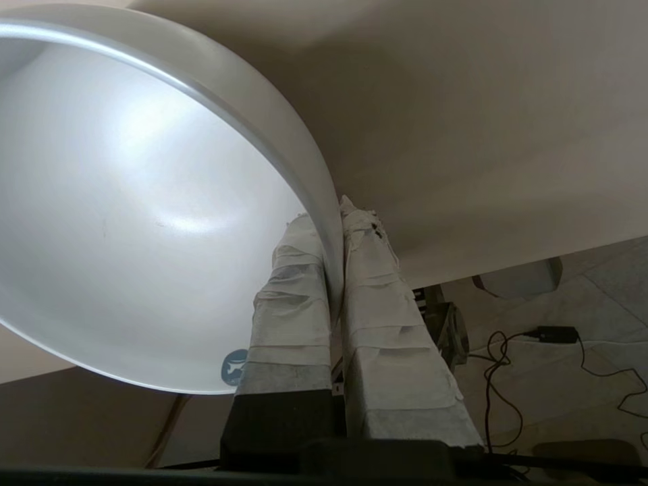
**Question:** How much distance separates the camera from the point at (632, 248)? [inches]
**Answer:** 49.5 inches

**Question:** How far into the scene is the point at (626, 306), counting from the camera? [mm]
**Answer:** 1403 millimetres

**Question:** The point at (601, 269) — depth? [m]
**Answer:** 1.327 metres

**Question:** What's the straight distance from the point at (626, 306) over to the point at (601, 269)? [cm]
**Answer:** 18.6 centimetres

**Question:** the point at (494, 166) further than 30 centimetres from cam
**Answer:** no

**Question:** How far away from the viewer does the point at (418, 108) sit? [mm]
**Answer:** 140 millimetres

